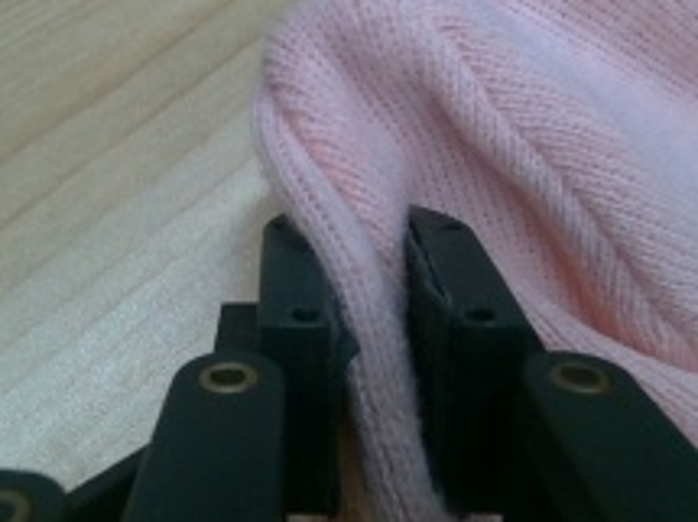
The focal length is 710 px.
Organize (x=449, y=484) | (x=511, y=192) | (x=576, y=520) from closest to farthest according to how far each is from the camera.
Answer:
(x=576, y=520)
(x=449, y=484)
(x=511, y=192)

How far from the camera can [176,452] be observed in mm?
61

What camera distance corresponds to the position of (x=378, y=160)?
11.1 centimetres

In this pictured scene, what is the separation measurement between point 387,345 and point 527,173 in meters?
0.042

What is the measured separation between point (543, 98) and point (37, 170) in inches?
3.78

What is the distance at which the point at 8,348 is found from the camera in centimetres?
12.6

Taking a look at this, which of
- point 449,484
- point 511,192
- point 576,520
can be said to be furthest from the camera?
point 511,192

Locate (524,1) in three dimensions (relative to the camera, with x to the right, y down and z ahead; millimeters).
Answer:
(33, -50, 136)

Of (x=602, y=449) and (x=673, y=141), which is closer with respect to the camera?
(x=602, y=449)

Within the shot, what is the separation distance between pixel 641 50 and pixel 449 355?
0.092 m

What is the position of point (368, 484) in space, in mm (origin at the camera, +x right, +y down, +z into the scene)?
(2, 29, 92)

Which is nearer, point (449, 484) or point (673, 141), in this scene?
point (449, 484)

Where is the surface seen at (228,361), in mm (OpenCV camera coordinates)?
(-13, 11, 74)

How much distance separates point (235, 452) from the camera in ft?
0.202

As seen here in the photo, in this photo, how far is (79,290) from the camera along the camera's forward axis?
131mm

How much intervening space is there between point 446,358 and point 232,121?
8.2 centimetres

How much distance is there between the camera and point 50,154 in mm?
136

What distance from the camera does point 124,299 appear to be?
13.2 centimetres

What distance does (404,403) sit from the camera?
0.093 m

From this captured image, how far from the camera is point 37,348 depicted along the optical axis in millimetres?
127
